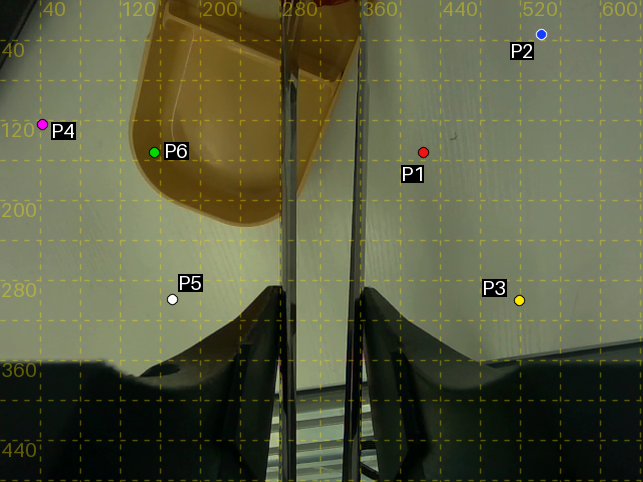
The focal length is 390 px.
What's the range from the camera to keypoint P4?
257 mm
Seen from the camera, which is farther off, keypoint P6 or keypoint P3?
keypoint P3
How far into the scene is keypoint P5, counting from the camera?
308 mm
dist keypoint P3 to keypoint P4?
361 mm
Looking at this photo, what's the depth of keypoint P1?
258 mm
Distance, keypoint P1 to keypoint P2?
93 mm
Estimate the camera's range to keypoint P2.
229 mm
